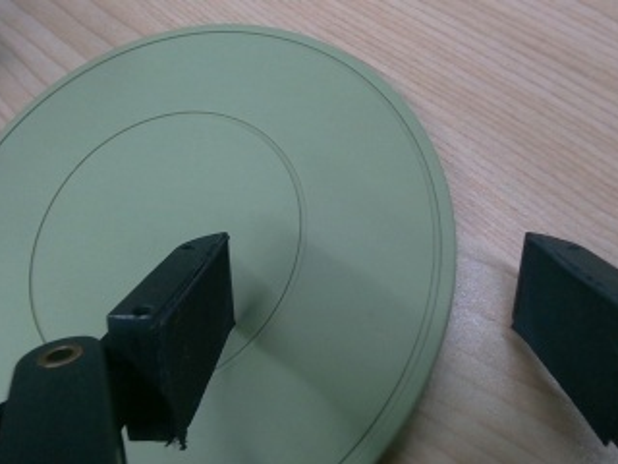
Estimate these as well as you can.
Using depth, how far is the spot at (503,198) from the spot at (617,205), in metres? 0.030 metres
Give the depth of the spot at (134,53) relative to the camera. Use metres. 0.149 metres
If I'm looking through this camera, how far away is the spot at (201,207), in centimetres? 11.0 centimetres
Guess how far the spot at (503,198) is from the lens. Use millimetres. 117 millimetres
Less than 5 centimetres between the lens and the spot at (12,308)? no
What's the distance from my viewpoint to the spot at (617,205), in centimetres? 10.9 centimetres
